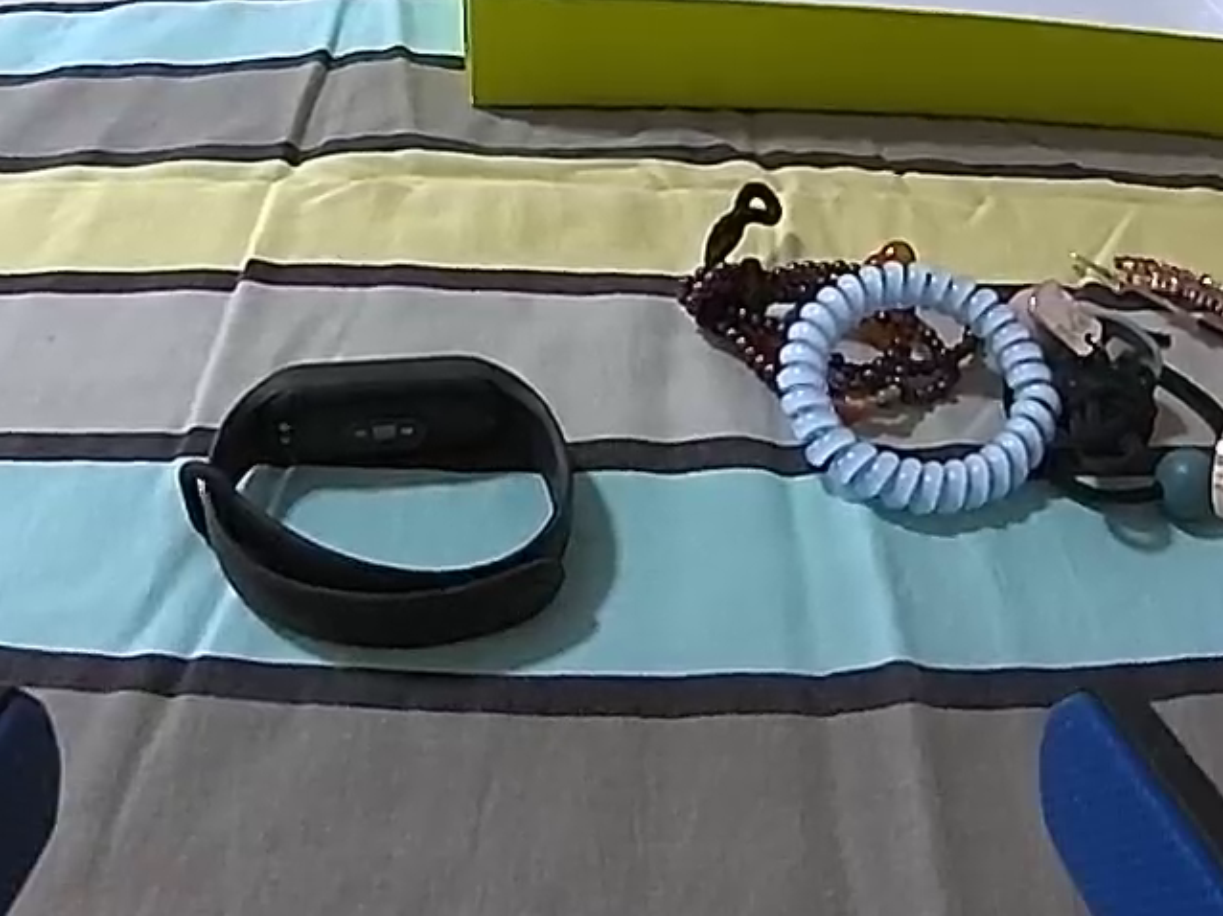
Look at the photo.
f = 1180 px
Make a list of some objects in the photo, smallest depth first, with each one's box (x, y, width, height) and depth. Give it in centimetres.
1. light blue spiral hair tie: [776, 261, 286, 254], 20.1 cm
2. black fitness band: [178, 356, 393, 292], 21.0 cm
3. dark beaded bracelet: [681, 182, 297, 232], 23.6 cm

